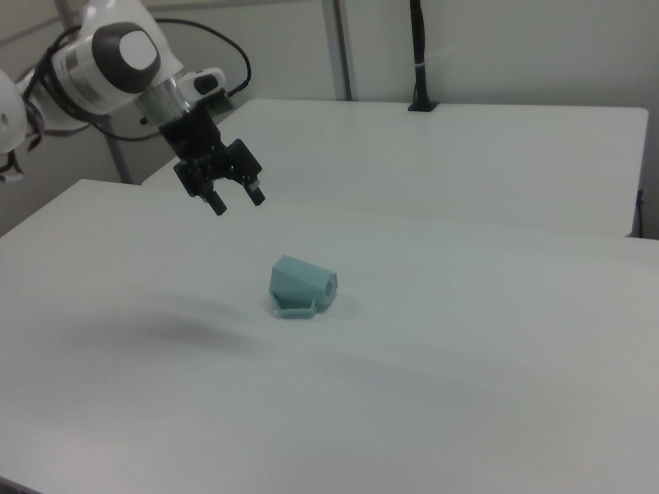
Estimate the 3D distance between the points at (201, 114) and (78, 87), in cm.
18.1
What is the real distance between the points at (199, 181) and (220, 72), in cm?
17.5
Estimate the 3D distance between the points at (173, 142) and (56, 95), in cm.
17.4
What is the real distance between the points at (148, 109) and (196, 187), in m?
0.163
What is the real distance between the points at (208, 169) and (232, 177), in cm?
4.4
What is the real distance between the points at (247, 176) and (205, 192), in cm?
11.1
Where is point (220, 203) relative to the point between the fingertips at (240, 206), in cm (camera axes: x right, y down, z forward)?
-3.6, -0.7, 2.6
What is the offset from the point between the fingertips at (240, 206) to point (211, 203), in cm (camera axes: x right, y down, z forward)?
-4.8, -0.6, 1.2
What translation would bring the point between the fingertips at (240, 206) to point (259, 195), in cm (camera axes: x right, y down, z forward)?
3.6, -1.5, -4.1
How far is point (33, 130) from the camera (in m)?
0.781
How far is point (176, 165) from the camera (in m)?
0.983
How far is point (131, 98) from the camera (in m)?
0.803
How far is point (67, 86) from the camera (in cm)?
78.3
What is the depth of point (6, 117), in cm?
59.6
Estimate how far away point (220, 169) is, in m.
0.932
